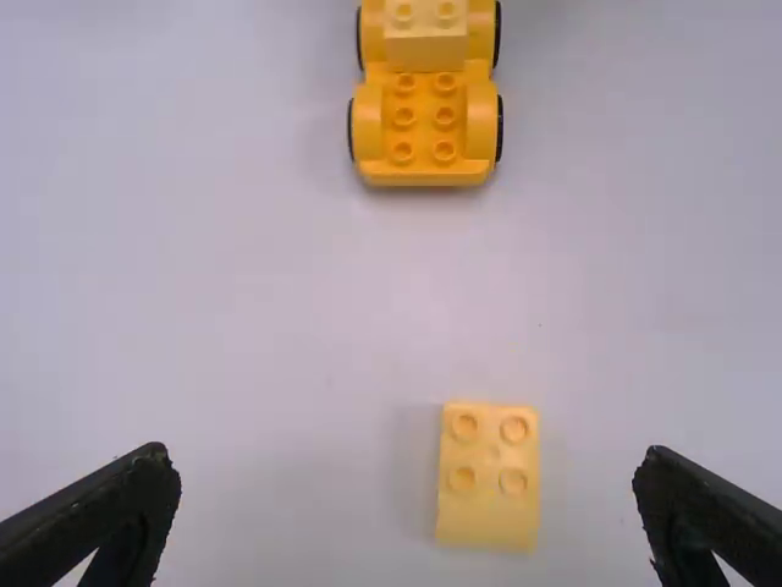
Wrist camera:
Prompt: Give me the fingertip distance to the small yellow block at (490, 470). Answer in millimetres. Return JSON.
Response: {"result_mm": 69}

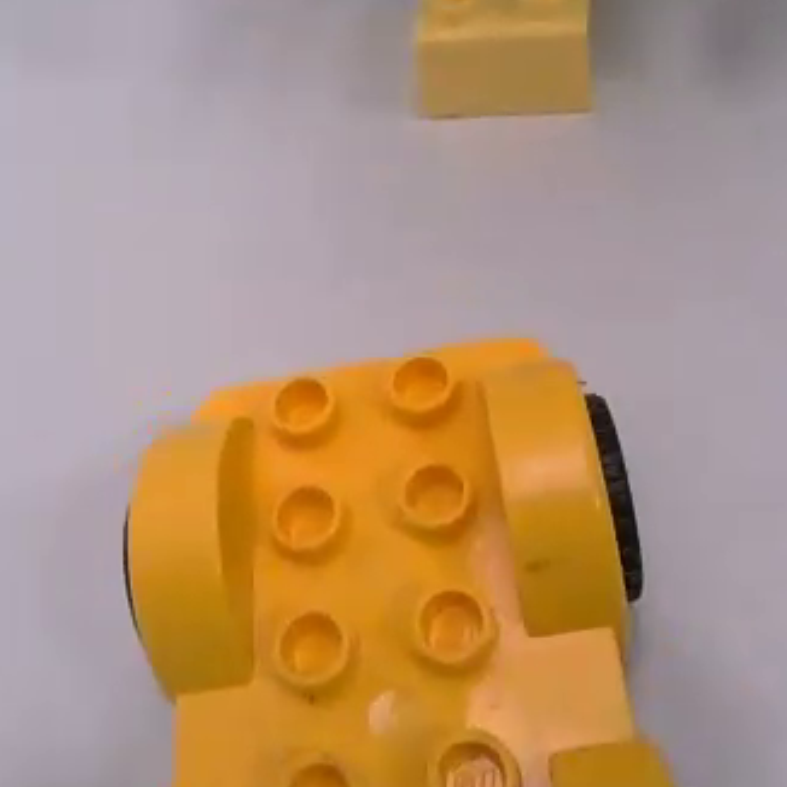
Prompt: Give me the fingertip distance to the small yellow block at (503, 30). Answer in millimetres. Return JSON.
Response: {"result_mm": 117}

